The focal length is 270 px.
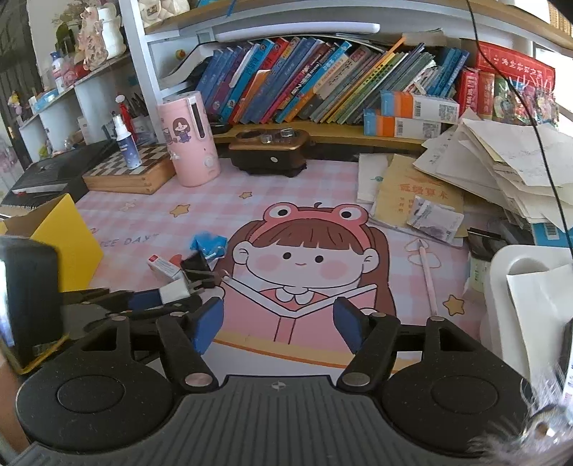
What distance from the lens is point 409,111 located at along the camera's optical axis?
382 mm

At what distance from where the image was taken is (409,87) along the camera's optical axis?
1.296 feet

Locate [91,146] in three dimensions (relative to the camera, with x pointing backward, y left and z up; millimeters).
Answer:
(-687, 611, 303)

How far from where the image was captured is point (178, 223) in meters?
0.385

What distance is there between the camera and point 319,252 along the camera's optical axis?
0.982 ft

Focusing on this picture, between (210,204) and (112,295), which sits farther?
(210,204)

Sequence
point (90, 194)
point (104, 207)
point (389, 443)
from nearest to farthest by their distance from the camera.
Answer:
point (389, 443)
point (104, 207)
point (90, 194)

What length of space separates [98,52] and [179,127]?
1.242 feet

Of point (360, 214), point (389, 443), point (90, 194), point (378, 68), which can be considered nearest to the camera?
point (389, 443)

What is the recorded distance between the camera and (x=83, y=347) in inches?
2.37

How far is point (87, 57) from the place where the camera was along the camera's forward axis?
0.435 meters

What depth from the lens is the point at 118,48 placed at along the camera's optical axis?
1.394ft

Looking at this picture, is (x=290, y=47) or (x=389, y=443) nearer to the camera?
(x=389, y=443)

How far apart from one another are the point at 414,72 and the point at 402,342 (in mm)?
491

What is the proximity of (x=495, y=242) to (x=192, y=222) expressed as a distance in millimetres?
418

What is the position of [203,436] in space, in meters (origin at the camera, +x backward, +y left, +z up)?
(-0.039, 0.014, -0.037)

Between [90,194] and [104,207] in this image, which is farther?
[90,194]

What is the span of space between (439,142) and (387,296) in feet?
1.008

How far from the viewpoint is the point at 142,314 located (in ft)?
0.565

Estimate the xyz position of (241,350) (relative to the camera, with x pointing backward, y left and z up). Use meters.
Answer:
(-0.224, 0.032, -0.099)

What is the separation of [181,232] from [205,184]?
0.132m

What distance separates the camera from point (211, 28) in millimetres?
574
